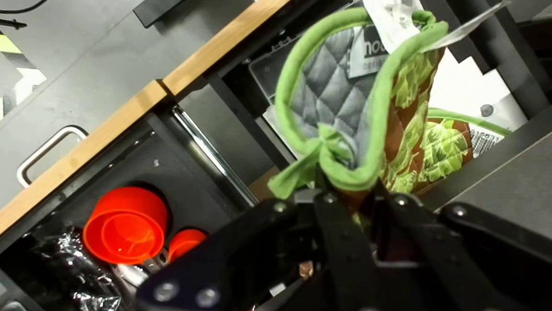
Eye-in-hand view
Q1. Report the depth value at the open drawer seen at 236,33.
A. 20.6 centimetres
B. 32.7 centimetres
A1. B

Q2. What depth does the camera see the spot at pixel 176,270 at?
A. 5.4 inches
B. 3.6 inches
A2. B

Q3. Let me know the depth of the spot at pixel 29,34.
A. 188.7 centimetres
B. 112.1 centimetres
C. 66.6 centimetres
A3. B

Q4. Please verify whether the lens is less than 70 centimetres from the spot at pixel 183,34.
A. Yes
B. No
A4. B

